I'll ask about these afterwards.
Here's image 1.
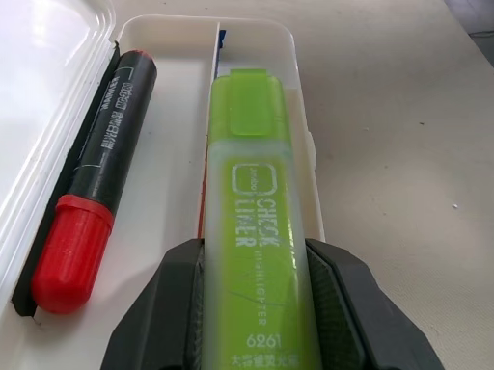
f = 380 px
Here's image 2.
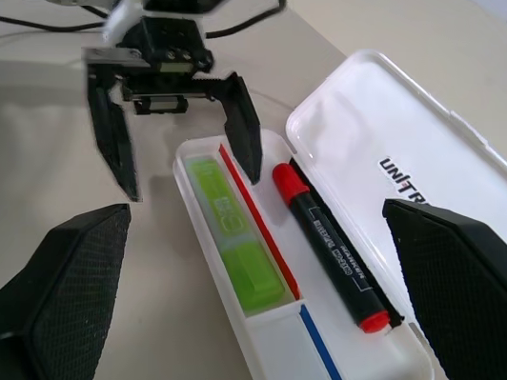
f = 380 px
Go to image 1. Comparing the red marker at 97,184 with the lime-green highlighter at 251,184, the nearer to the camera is the lime-green highlighter.
